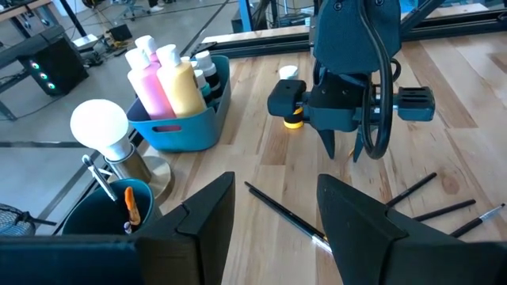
<question>Figure out whether the grey-blue rectangular plastic bin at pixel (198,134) lies left or right of the hand.</question>
<answer>Hmm, left.</answer>
<question>How far is the grey-blue rectangular plastic bin in front of your fingers, counting only the direction they point? Use centimeters.</question>
<answer>Estimated 28.1 centimeters.</answer>
